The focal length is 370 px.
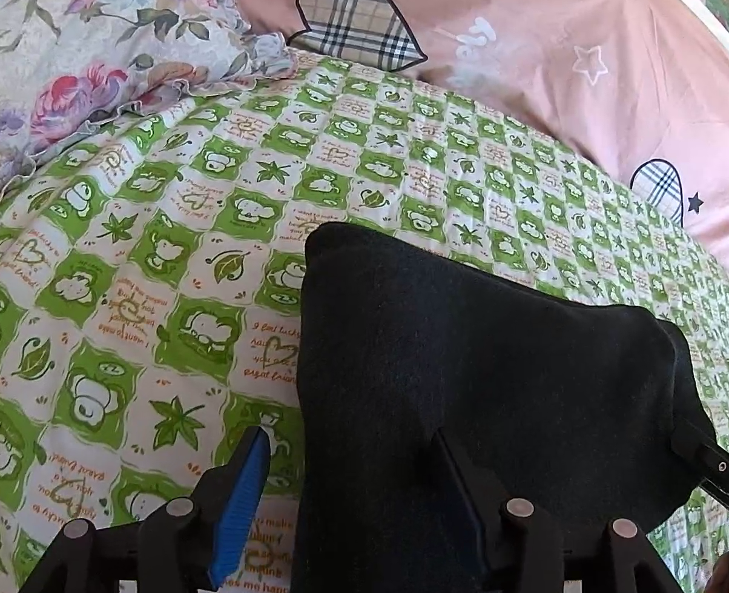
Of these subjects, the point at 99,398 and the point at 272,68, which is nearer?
the point at 99,398

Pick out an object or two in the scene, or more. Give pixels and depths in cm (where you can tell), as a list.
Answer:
- floral pillow (55, 65)
- black pants (479, 386): 13.6 cm
- green checked sheet (85, 326): 14.6 cm

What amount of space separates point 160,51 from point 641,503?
473mm

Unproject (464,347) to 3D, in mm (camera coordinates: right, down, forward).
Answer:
(40, 20, 143)

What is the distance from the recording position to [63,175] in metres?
0.189

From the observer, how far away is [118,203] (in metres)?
0.200

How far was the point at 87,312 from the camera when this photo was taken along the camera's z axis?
0.151 m

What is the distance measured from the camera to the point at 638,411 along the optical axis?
14.5 centimetres

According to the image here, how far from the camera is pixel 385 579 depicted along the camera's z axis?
3.40 inches

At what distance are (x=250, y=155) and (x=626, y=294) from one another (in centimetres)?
41.3

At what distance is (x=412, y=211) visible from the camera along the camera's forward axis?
0.940ft

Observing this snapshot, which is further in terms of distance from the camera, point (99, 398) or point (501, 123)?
point (501, 123)

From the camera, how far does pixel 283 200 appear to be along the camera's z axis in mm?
249

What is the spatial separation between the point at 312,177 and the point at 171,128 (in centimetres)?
13.0

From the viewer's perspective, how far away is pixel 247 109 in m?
0.297

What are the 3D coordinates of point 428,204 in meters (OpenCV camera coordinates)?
(0.053, -0.076, 0.299)

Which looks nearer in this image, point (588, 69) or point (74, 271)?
point (74, 271)

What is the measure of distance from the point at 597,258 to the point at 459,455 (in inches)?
14.79
